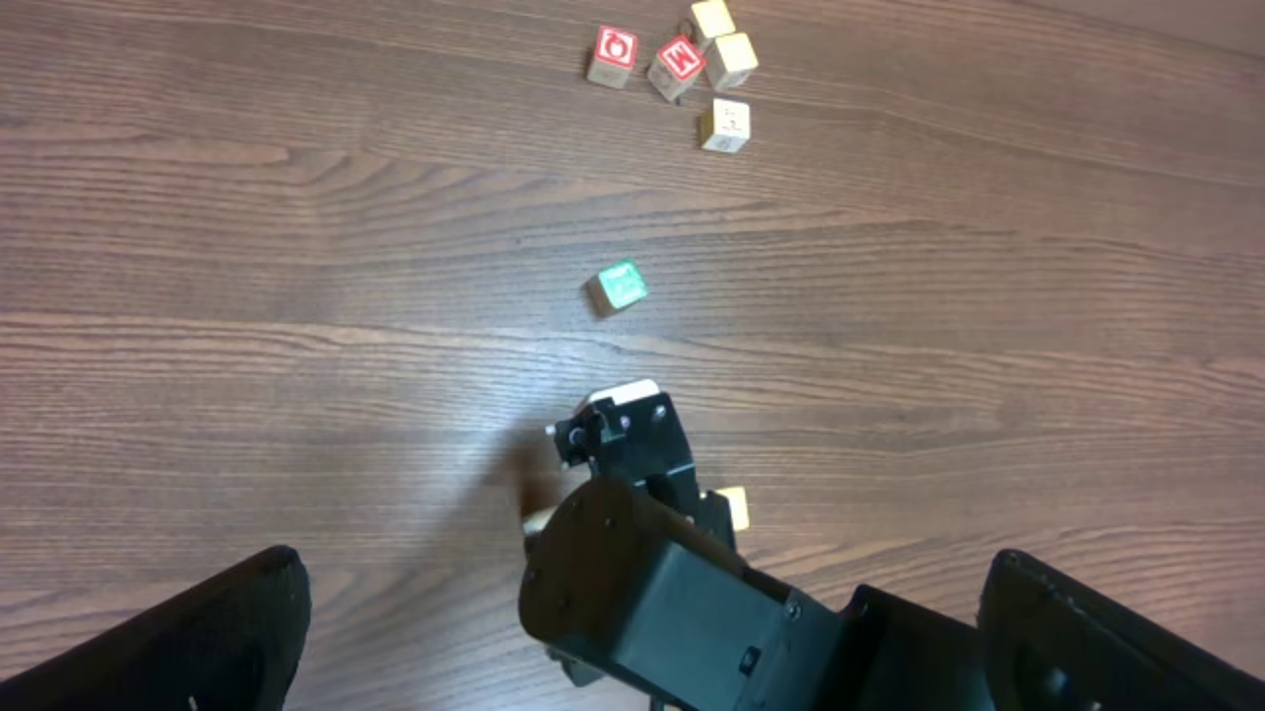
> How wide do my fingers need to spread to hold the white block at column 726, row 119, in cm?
3.9
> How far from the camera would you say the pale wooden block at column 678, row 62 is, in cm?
50.1
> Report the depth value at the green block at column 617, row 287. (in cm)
46.1
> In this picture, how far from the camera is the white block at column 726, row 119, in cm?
50.7
